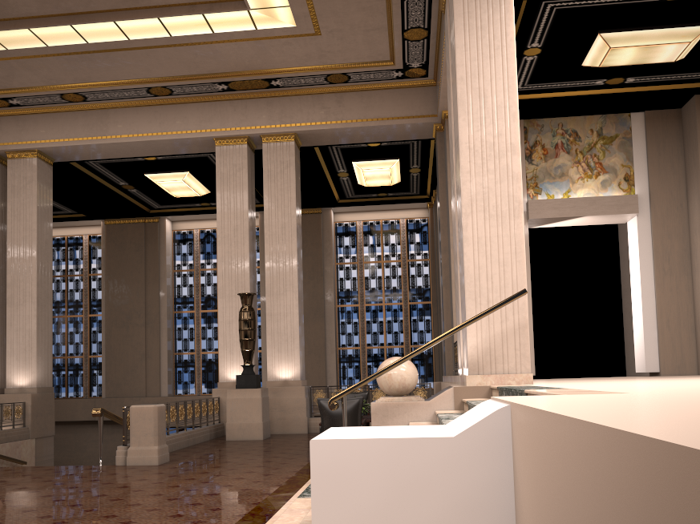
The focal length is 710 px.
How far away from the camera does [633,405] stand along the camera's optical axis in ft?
8.38

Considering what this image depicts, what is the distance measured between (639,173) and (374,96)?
5.63m

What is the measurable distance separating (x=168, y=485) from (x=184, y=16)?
27.2 ft

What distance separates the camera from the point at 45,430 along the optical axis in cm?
1516

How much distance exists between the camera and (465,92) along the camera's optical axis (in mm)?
8501

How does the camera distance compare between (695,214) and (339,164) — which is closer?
(695,214)

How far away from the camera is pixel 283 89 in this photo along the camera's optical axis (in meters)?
15.3

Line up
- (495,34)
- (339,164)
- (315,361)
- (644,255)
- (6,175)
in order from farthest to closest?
1. (315,361)
2. (339,164)
3. (6,175)
4. (644,255)
5. (495,34)

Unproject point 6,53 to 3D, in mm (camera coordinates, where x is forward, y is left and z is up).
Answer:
(13458, 6405, 3868)

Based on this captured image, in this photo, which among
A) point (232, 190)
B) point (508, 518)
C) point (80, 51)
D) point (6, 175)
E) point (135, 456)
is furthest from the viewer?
point (6, 175)

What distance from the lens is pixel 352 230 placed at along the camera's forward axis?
73.8 feet

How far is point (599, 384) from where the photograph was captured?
660 cm

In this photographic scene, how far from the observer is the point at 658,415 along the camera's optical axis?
6.32 ft

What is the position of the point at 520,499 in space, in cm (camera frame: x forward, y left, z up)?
(293, -72, -101)

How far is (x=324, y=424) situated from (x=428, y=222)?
13519 millimetres

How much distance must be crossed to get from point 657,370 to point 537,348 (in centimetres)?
746

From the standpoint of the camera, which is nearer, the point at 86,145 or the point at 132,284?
the point at 86,145

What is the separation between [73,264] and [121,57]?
11208mm

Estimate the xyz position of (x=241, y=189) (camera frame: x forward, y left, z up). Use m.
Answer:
(15.32, 2.32, 1.54)

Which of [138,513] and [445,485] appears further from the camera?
[138,513]

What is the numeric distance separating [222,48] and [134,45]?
1.60m

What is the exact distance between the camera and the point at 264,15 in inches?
491

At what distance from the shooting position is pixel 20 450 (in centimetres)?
1414
